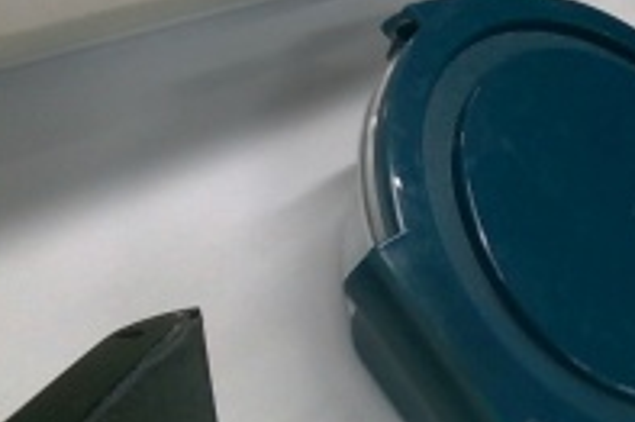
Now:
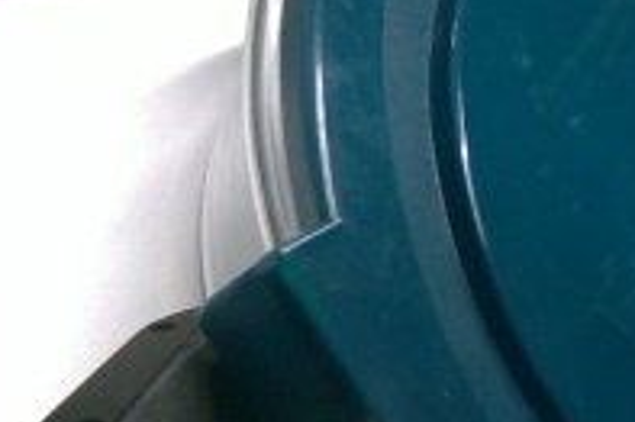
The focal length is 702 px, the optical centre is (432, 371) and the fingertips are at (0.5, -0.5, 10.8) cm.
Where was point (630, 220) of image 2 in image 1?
[584, 226]
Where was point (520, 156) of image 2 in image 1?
[503, 194]
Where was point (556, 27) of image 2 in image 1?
[526, 127]
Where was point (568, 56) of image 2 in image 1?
[537, 139]
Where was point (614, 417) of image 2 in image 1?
[578, 335]
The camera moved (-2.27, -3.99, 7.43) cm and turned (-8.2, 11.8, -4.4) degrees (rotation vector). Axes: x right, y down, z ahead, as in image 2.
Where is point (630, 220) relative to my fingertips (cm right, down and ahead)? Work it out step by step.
In image 1: (584, 226)
Lens distortion: small
Corrected for the turn = (584, 226) rotated by (8.2, -11.8, 4.4) degrees = (455, 129)
Parallax in x = 455 - 630 = -175 px
Pixels from centre = 455 - 432 = 23 px
Depth = (focal length * move right - pixels from centre * move ahead) / parallax = (702 * (-2.27) - 23 * 7.43) / (-175) = (-1593.54 - 170.89) / (-175) = -1764.43 / (-175) = 10.1 cm
Right of the camera = (x - centre x) * depth / focal length = (630 - 432) * 10.1 / 702 = 2.8 cm
Down from the camera = (y - centre y) * depth / focal length = (220 - 371) * 10.1 / 702 = -2.2 cm
Offset = (right, down, depth) - fingertips = (2.8, -2.2, 10.1) - (0.5, -0.5, 10.8) = (2.3, -1.7, -0.7) cm
Is that point where the fingertips would close? no
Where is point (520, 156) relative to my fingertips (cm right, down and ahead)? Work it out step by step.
In image 1: (503, 194)
Lens distortion: small
Corrected for the turn = (503, 194) rotated by (8.2, -11.8, 4.4) degrees = (376, 83)
Parallax in x = 376 - 520 = -144 px
Pixels from centre = 376 - 432 = -56 px
Depth = (focal length * move right - pixels from centre * move ahead) / parallax = (702 * (-2.27) - (-56) * 7.43) / (-144) = (-1593.54 - (-416.08)) / (-144) = -1177.46 / (-144) = 8.2 cm
Right of the camera = (x - centre x) * depth / focal length = (520 - 432) * 8.2 / 702 = 1.0 cm
Down from the camera = (y - centre y) * depth / focal length = (156 - 371) * 8.2 / 702 = -2.5 cm
Offset = (right, down, depth) - fingertips = (1.0, -2.5, 8.2) - (0.5, -0.5, 10.8) = (0.5, -2.0, -2.6) cm
Is that point where the fingertips would close? no
